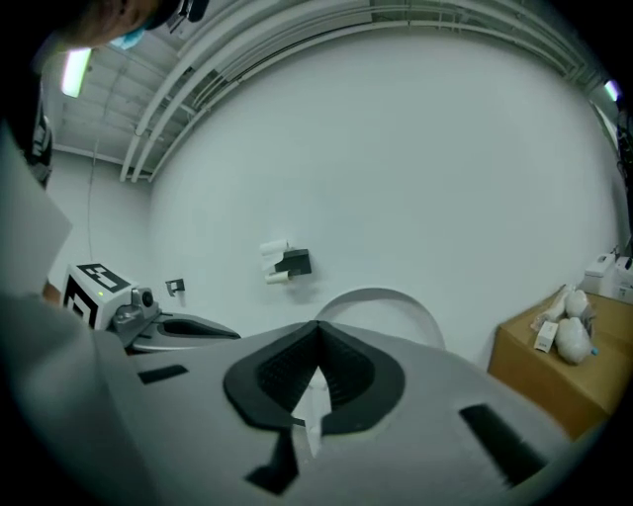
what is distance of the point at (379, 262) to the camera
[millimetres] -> 507
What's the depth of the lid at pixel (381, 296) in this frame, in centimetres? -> 33.7
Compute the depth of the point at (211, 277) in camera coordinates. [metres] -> 0.796
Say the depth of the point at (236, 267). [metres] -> 0.717
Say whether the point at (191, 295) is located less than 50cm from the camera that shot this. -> Nope
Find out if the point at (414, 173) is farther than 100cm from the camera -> Nope
